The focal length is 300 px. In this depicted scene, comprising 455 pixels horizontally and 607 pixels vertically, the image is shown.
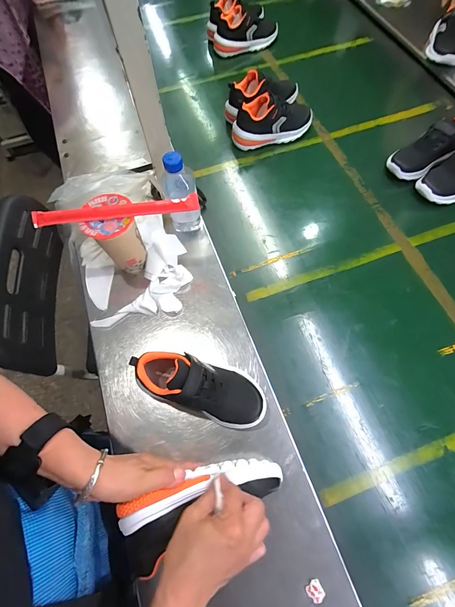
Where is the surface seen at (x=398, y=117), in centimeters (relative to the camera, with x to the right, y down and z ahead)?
(43.6, -47.2, 76.8)

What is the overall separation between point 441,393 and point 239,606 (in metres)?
0.434

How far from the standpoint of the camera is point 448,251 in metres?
0.614

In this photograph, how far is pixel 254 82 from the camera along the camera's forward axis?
2.373ft

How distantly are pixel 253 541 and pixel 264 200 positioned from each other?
2.016 feet

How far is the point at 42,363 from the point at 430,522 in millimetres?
715

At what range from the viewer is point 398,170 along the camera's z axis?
0.668 m

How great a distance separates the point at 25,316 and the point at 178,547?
528 millimetres

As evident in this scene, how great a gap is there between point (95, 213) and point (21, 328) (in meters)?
0.294

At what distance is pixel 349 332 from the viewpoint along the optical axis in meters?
0.555

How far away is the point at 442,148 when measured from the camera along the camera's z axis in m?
0.644

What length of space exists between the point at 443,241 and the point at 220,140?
1.891 feet

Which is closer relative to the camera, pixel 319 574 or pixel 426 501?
pixel 319 574

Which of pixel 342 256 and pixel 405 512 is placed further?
pixel 342 256

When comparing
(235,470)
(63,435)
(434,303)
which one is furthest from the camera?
(434,303)

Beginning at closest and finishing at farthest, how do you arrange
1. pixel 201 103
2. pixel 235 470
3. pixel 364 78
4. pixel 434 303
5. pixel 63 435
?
pixel 63 435 → pixel 235 470 → pixel 434 303 → pixel 201 103 → pixel 364 78

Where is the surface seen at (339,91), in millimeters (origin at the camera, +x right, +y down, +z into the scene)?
(355, -669, 952)

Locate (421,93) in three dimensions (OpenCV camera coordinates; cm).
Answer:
(59.5, -64.6, 92.8)

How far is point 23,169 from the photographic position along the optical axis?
157.9cm

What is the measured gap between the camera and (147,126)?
0.488 m

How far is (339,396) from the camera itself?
51.0 centimetres

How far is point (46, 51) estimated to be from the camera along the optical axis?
3.449 feet

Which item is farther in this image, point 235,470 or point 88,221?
point 88,221
